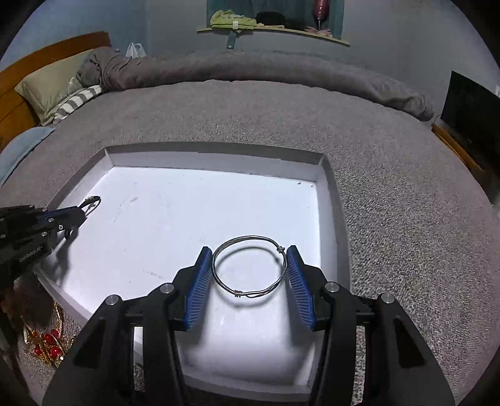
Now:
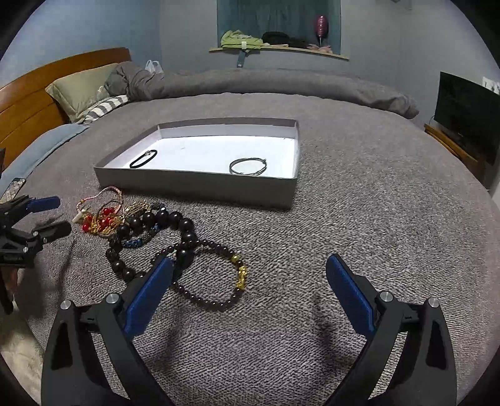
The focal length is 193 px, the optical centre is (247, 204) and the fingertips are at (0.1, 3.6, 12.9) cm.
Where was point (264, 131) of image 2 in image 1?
[265, 167]
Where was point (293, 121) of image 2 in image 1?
[316, 155]
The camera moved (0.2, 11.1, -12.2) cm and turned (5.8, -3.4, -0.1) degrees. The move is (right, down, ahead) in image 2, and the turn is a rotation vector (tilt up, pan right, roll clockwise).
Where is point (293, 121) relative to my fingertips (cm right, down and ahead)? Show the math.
In image 1: (316, 155)
Lens distortion: too large to triangulate
Depth ≈ 29.9 cm
Right of the camera ≈ 7.9 cm
Down from the camera ≈ -14.3 cm
From the fingertips = (right, down, depth) - fingertips = (7.9, -14.3, 29.9) - (0.1, 3.6, 12.9) = (7.8, -17.9, 17.0) cm
Between the fingers? no
